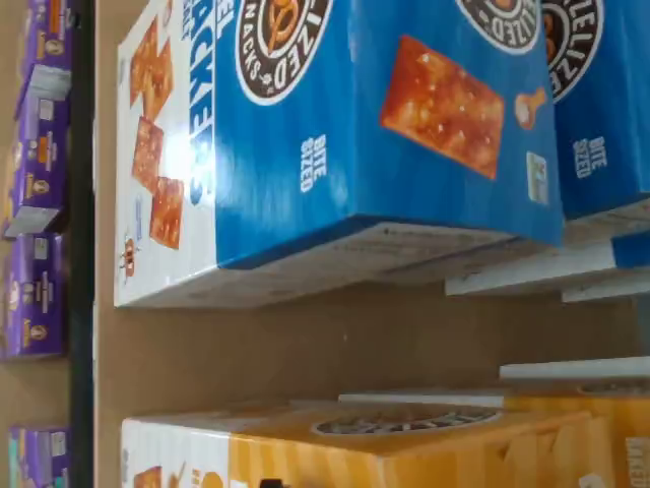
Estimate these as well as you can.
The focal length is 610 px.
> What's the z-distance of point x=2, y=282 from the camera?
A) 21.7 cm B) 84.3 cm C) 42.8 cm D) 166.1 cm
B) 84.3 cm
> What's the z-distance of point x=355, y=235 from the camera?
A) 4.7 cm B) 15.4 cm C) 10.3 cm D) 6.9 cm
B) 15.4 cm
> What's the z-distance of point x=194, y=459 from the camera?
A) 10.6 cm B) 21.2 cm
B) 21.2 cm
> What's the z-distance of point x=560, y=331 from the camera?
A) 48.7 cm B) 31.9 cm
A) 48.7 cm
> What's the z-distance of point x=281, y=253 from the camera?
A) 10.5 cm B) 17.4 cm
B) 17.4 cm
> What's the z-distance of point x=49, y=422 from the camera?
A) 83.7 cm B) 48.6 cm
A) 83.7 cm
